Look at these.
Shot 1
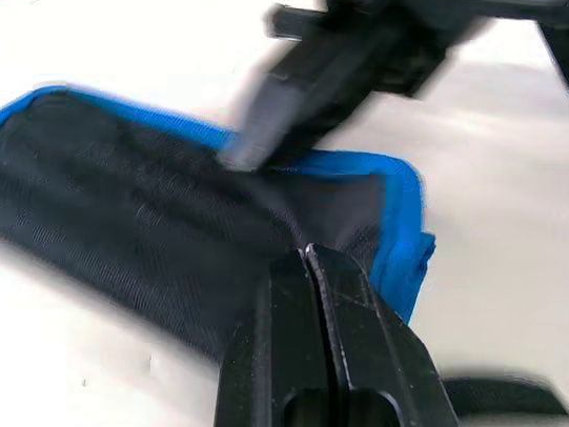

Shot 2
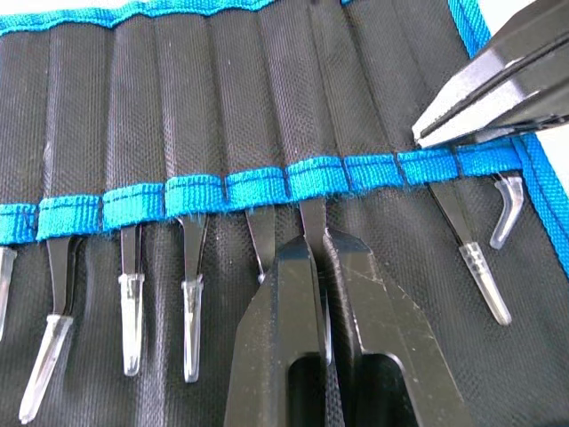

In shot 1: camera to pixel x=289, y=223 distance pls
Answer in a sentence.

Seen from the camera, pixel x=289, y=223 lies at a depth of 13 cm.

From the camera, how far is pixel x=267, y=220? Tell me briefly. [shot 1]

The depth of pixel x=267, y=220 is 13 cm.

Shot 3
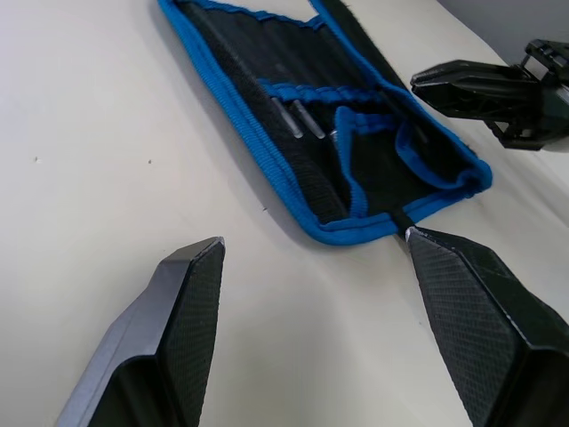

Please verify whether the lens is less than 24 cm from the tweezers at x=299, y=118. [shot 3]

Yes

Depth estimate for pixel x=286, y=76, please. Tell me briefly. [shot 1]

The camera is separated from pixel x=286, y=76 by 12 cm.

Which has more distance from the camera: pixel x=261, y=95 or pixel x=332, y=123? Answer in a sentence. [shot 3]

Comparing how far pixel x=332, y=123 and pixel x=261, y=95 are from the camera, the farther is pixel x=332, y=123.

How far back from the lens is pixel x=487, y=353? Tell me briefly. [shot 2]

The depth at pixel x=487, y=353 is 9 cm.

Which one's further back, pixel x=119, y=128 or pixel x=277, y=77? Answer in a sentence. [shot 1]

Out of pixel x=119, y=128 and pixel x=277, y=77, the one further from the camera is pixel x=119, y=128.

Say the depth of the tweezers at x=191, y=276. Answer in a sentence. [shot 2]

The camera is separated from the tweezers at x=191, y=276 by 10 cm.

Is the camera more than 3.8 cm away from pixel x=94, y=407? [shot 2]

Yes

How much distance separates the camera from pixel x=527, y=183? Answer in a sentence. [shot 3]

Seen from the camera, pixel x=527, y=183 lies at a depth of 30 cm.

